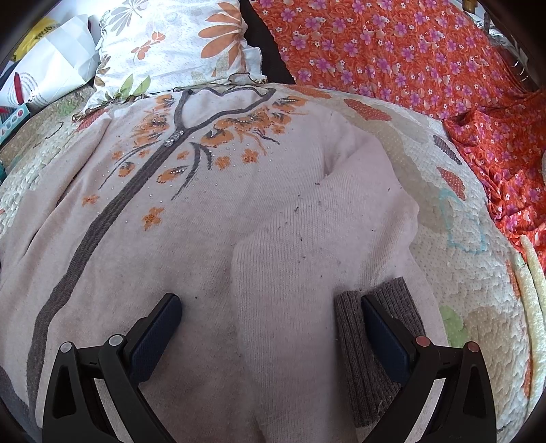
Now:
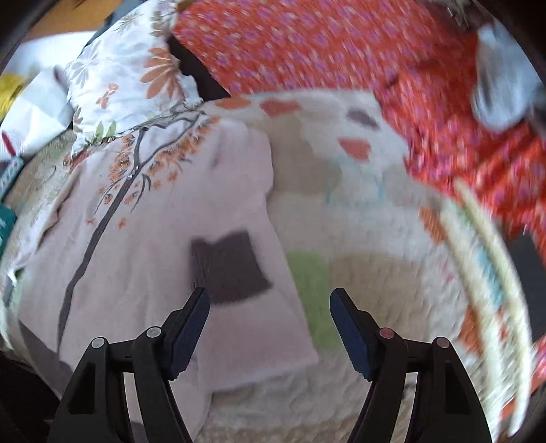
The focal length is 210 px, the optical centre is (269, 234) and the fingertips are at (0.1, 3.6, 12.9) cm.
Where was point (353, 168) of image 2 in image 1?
[459, 206]
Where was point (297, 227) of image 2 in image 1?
[435, 274]
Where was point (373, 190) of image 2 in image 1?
[478, 236]
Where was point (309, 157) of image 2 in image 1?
[420, 182]
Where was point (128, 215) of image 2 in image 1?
[166, 204]
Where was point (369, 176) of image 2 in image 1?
[472, 218]
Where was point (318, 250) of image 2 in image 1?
[454, 305]
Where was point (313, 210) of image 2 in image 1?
[443, 253]
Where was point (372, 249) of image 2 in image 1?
[487, 307]
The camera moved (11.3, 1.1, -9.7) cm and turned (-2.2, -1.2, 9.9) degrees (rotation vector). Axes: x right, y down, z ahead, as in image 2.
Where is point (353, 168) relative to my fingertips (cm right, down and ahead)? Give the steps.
Match in image 1: (459, 206)
Lens distortion: too large to triangulate
Depth ≈ 26.9 cm
Right of the camera ≈ 11.8 cm
Down from the camera ≈ -9.3 cm
From the fingertips = (right, down, depth) − fingertips = (11.8, -9.3, 26.9) − (0.1, 3.6, 12.9) = (11.7, -12.9, 14.0) cm
Between the fingers? no
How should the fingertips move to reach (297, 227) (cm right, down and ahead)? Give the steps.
Match in image 1: (435, 274)
Lens distortion: too large to triangulate
Depth ≈ 22.4 cm
Right of the camera = (x − centre x) × depth / focal length = (297 − 269) × 22.4 / 210 = 3.0 cm
Down from the camera = (y − centre y) × depth / focal length = (227 − 234) × 22.4 / 210 = -0.7 cm
From the fingertips = (right, down, depth) − fingertips = (3.0, -0.7, 22.4) − (0.1, 3.6, 12.9) = (2.9, -4.3, 9.5) cm
Between the fingers? no
